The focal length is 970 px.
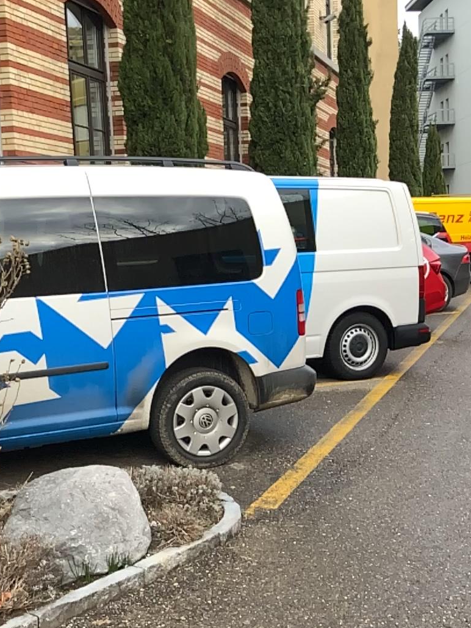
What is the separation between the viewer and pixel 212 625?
12.0 ft

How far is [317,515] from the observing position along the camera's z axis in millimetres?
4820

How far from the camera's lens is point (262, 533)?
4627 millimetres

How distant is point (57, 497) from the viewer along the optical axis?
163 inches
